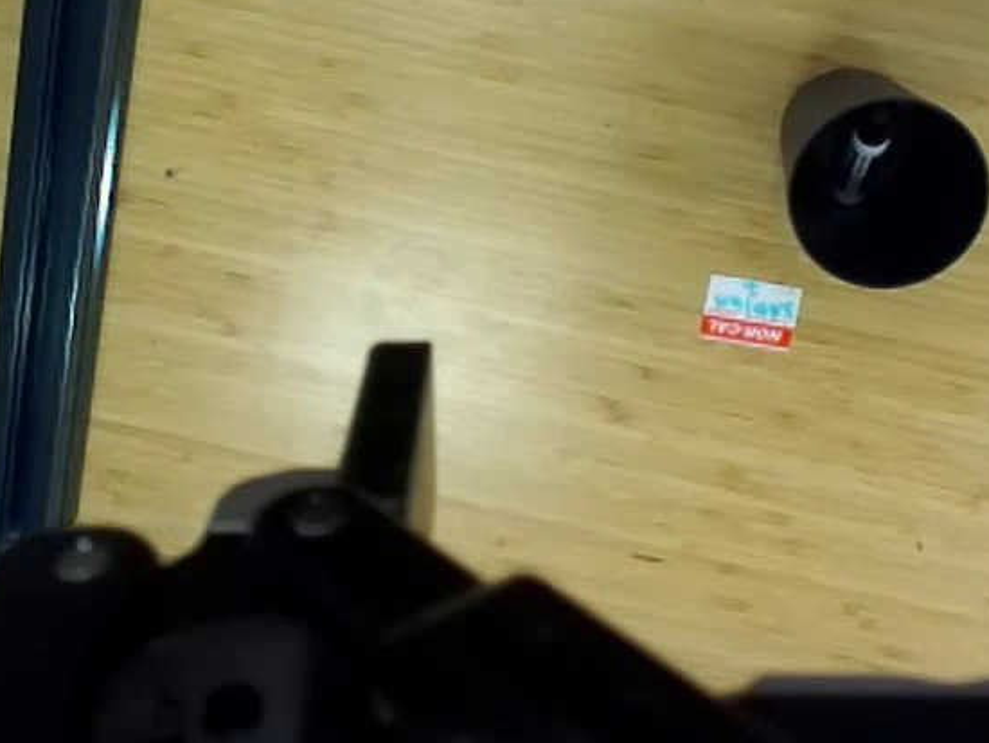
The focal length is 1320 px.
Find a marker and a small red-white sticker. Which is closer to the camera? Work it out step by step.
Marker: pixel (867, 157), depth ≈ 64.7 cm
Small red-white sticker: pixel (750, 313), depth ≈ 74.5 cm
Comparison: 64.7 < 74.5
Answer: marker
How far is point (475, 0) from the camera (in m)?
0.699
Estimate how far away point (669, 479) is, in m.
0.781
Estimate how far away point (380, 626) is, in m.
0.097
